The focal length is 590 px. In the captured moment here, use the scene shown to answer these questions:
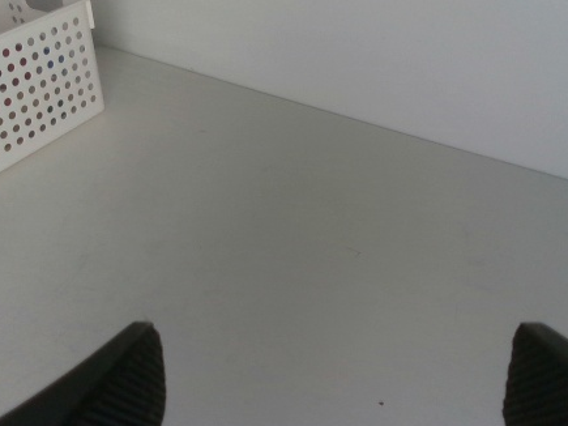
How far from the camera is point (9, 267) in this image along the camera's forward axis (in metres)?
0.542

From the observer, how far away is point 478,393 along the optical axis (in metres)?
0.424

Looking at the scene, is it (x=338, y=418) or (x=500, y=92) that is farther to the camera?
(x=500, y=92)

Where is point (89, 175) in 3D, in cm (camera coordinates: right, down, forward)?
(-21.4, -4.1, 65.6)

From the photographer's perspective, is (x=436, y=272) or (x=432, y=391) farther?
(x=436, y=272)

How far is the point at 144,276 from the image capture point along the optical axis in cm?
52.9

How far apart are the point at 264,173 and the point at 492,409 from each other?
13.58 inches

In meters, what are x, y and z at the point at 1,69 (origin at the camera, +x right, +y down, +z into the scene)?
(-0.285, -0.145, 0.606)

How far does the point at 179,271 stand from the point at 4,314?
0.476ft

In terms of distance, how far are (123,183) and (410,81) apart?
13.28 inches

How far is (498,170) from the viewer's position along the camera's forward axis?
64.4 centimetres

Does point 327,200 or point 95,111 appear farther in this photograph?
point 95,111

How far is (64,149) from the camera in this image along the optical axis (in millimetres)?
700

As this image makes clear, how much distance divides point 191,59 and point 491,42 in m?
0.416

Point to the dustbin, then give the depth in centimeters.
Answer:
(7,93), 62.3 centimeters

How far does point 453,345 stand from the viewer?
45.8 cm

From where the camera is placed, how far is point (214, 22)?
2.500 feet

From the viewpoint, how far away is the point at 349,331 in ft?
1.553
